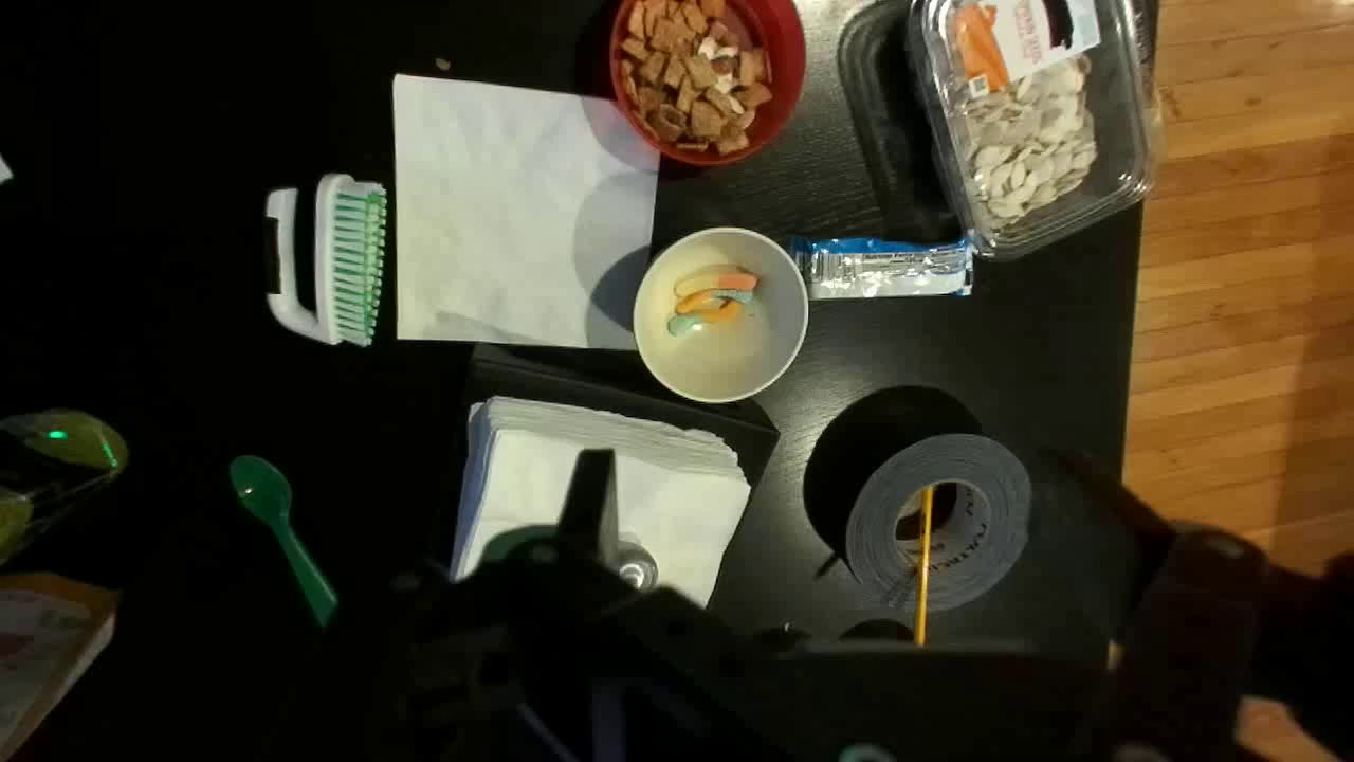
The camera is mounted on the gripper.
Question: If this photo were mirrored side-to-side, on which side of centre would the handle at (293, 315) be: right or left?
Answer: Right.

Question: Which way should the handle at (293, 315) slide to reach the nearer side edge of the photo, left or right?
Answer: Left.

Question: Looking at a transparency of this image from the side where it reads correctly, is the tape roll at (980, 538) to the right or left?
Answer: Right.

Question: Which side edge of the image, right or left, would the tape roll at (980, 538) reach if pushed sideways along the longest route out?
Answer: Left.

